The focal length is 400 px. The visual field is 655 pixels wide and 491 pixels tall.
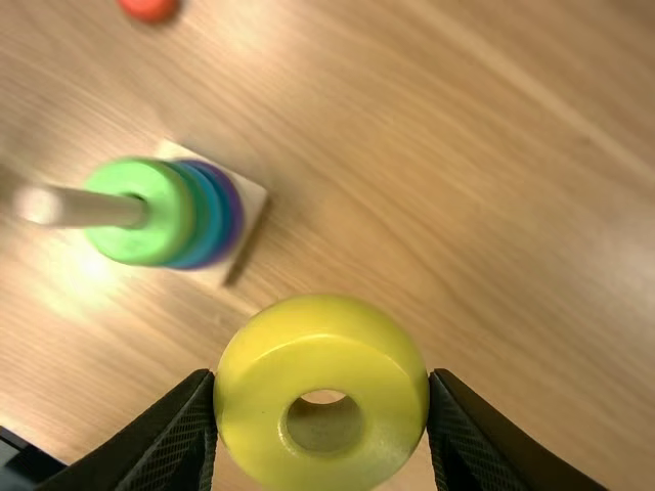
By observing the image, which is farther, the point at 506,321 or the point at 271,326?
the point at 506,321

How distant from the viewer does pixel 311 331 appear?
0.089 m

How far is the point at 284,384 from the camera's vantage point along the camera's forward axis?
0.296 feet

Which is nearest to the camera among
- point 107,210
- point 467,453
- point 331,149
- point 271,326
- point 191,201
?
point 467,453

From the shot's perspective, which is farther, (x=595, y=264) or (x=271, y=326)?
(x=595, y=264)

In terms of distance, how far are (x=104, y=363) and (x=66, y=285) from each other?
68mm

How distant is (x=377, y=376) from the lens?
0.298ft

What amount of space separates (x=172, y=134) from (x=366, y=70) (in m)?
0.159

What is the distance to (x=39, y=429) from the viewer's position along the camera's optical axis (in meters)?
0.312

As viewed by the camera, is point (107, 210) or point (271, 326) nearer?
point (271, 326)

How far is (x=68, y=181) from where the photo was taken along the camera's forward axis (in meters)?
0.303

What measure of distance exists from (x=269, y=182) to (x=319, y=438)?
0.771ft

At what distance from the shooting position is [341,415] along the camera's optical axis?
108 mm

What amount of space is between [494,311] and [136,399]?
29.8 cm

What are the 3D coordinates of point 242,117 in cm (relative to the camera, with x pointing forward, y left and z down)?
(30.7, 6.1, -10.1)

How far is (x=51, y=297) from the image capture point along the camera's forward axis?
307mm

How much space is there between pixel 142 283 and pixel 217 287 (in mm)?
58

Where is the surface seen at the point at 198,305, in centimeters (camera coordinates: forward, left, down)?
(31.3, 9.7, 4.6)

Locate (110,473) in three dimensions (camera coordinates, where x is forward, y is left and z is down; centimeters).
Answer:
(5.3, 2.9, 3.1)

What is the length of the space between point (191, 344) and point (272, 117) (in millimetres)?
190

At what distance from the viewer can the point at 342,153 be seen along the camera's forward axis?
312 millimetres

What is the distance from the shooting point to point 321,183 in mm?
312

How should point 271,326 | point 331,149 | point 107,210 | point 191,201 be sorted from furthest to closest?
1. point 331,149
2. point 191,201
3. point 107,210
4. point 271,326
